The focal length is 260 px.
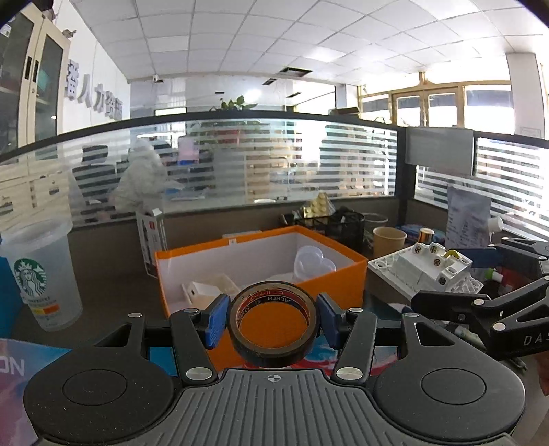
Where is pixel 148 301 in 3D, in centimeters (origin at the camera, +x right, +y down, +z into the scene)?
(-23.9, 12.2, 43.1)

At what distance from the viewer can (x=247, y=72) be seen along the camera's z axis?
4242 mm

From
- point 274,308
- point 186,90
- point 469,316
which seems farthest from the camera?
point 186,90

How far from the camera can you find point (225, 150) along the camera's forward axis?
1.717 ft

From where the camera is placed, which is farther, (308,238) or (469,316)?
(308,238)

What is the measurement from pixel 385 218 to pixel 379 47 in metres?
3.610

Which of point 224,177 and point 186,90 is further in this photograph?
point 186,90

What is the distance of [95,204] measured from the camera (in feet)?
1.512

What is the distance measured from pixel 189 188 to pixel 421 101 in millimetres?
4701

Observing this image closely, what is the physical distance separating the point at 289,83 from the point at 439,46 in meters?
3.309

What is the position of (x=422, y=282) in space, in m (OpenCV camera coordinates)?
(0.107, 0.033, 0.163)

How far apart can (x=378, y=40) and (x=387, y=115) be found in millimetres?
2073

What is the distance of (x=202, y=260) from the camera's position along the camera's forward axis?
433 mm

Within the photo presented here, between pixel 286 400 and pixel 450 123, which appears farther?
pixel 450 123

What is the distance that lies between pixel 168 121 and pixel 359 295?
0.491m

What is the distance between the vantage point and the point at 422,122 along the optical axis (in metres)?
3.656

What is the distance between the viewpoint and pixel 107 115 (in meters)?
2.643

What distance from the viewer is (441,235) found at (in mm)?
531

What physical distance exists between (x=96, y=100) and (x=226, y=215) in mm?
3028

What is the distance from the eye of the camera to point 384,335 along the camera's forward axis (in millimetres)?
90

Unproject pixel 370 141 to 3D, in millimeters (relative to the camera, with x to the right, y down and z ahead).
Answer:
(257, -259, 628)

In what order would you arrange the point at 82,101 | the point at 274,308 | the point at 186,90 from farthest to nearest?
1. the point at 186,90
2. the point at 82,101
3. the point at 274,308

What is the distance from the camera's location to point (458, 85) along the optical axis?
2741 millimetres
